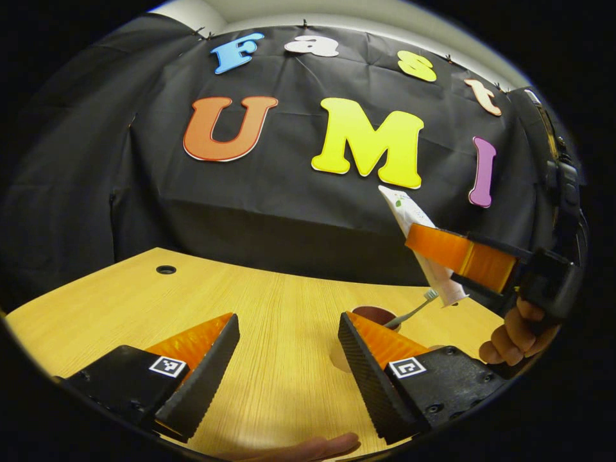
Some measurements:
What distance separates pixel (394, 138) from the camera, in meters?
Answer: The depth is 0.540 meters.
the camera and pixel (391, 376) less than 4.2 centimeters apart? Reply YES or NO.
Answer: NO.
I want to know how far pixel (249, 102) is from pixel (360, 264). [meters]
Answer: ~0.684 meters
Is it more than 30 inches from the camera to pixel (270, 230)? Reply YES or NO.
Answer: NO.
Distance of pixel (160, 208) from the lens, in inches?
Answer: About 20.6 inches.
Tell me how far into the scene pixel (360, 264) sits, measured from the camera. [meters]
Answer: Roughly 0.599 meters.
